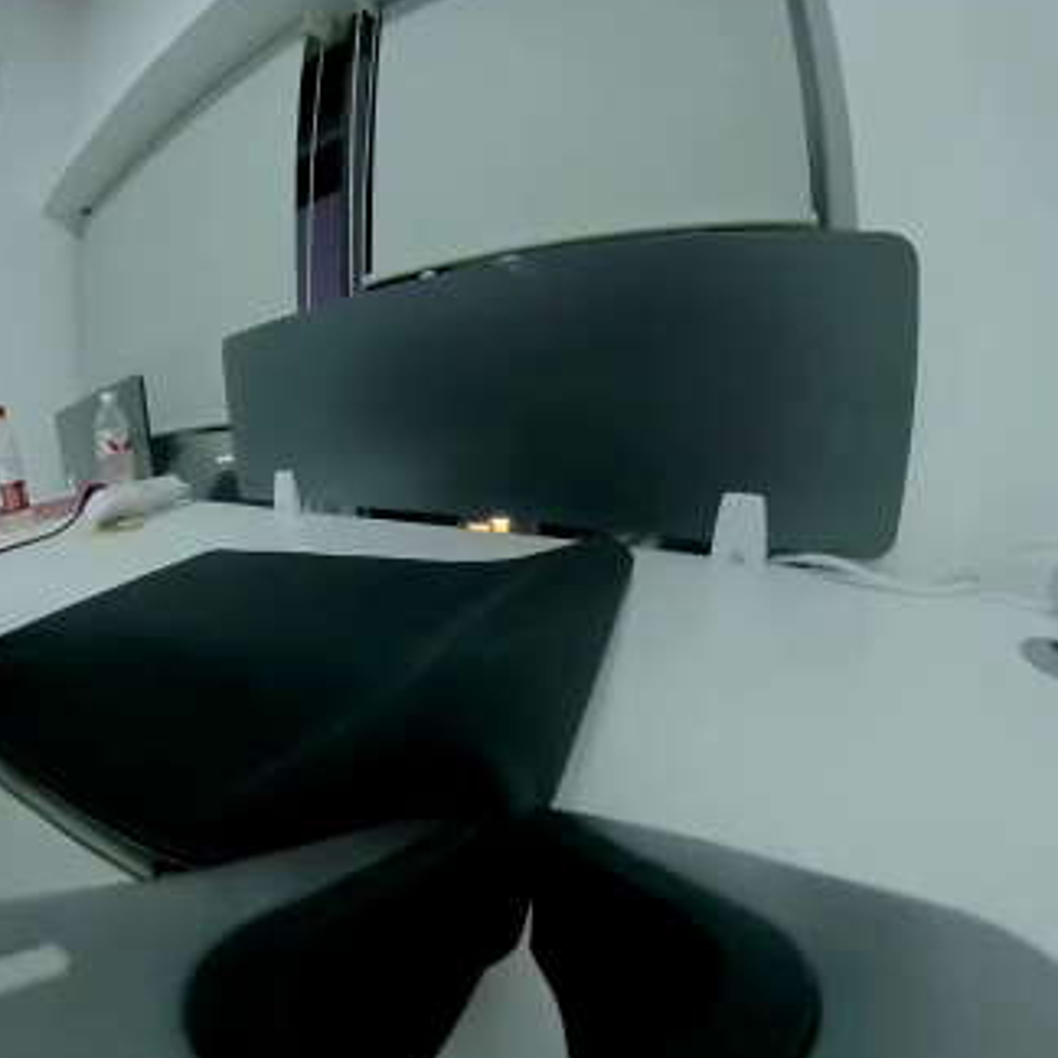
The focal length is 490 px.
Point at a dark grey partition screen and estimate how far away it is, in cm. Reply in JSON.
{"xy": [579, 386], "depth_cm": 37.9}
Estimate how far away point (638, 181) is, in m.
0.517
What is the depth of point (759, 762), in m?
0.172
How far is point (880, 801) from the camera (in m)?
0.144
